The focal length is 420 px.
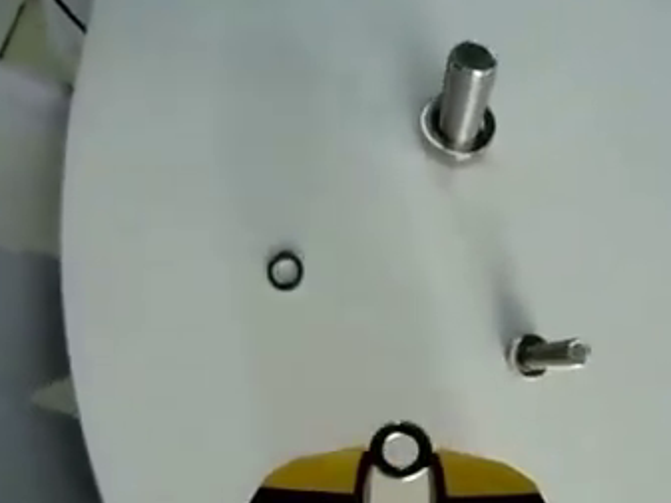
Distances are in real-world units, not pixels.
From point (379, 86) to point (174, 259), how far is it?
0.462ft

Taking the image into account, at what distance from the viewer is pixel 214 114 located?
0.228 meters

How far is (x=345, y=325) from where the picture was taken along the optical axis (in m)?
0.186

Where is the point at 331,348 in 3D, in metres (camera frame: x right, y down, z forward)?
(-0.002, 0.043, 0.184)

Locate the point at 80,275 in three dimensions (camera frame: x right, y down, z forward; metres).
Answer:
(-0.151, 0.012, 0.216)

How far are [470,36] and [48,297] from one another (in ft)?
1.005

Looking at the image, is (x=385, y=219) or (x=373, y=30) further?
(x=373, y=30)

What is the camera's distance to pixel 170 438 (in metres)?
0.184

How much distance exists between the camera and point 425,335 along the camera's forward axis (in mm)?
179

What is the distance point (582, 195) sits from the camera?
0.184 metres

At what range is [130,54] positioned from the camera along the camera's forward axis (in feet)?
0.849

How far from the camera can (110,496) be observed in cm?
18.0

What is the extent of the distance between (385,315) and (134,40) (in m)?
0.267

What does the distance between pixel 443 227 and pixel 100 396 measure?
0.655ft

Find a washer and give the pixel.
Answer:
(401, 450)

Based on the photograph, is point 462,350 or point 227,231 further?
point 227,231

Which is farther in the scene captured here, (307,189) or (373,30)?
(373,30)

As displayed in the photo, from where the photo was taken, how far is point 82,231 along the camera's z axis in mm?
224
